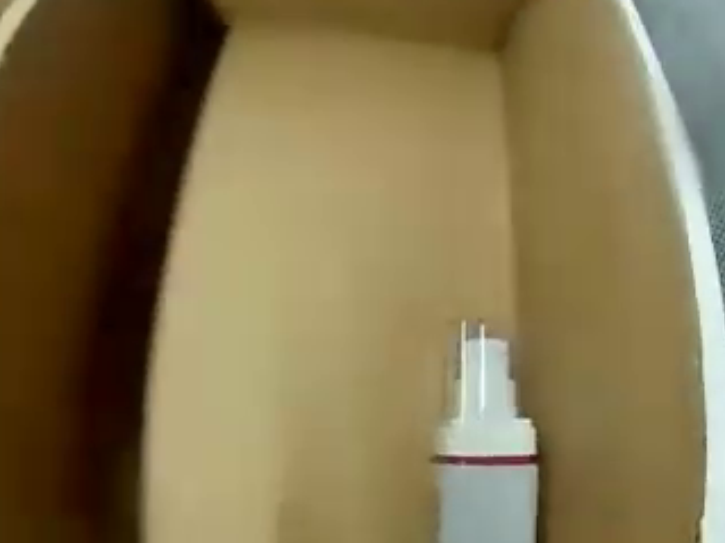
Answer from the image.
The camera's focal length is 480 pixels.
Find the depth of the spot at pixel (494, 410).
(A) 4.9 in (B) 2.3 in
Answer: A
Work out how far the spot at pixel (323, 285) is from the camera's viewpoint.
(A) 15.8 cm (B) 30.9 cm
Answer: A
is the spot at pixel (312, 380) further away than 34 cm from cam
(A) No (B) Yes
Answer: A
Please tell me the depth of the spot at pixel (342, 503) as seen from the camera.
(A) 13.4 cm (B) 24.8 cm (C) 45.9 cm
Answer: A
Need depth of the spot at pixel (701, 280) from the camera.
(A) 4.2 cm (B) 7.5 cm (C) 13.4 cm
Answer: B
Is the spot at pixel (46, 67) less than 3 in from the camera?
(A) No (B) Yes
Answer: A
